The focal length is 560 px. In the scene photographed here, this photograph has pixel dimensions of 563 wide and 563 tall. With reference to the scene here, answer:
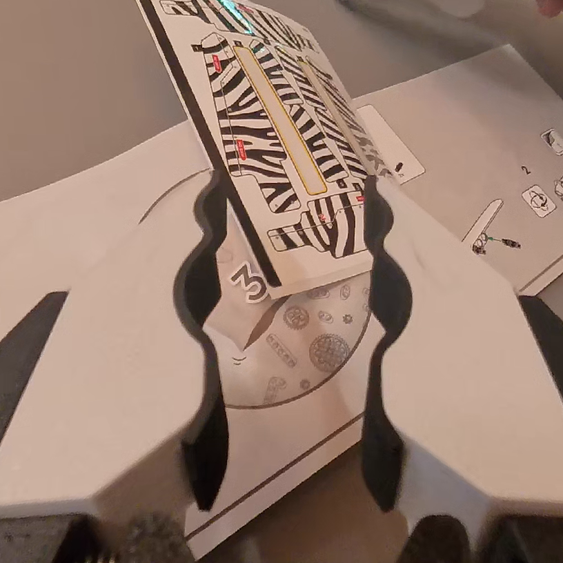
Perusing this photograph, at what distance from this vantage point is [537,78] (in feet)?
1.067

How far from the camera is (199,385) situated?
0.079 meters

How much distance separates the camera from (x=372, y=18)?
0.995 feet

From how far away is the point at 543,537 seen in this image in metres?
0.062

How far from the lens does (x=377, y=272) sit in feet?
0.353

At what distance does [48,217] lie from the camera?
0.200 metres

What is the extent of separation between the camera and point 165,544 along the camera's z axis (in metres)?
0.062
